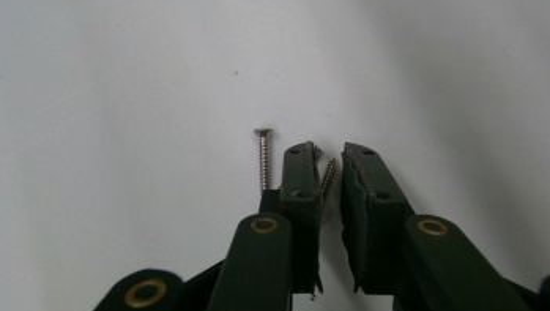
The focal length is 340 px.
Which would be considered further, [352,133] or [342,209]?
[352,133]

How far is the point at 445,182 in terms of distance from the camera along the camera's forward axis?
0.351 ft

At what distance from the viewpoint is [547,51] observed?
111mm

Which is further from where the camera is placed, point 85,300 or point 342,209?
point 85,300

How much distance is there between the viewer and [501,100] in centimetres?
11.0

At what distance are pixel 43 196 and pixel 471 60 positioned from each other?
15.9cm

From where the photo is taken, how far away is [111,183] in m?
0.124

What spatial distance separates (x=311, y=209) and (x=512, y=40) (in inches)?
3.97

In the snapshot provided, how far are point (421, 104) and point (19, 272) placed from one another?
0.148 m

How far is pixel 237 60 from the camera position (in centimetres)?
12.8

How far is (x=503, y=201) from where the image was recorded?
103 millimetres

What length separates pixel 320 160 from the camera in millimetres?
108

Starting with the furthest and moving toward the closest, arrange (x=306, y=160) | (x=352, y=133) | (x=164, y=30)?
1. (x=164, y=30)
2. (x=352, y=133)
3. (x=306, y=160)

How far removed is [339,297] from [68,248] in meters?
0.092

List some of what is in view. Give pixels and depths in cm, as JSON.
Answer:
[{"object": "screw", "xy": [327, 177], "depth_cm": 9.5}]

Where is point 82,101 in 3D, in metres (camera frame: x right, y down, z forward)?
(-0.073, -0.021, 0.134)

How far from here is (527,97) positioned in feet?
0.357

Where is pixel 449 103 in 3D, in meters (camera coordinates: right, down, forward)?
(0.059, -0.018, 0.112)
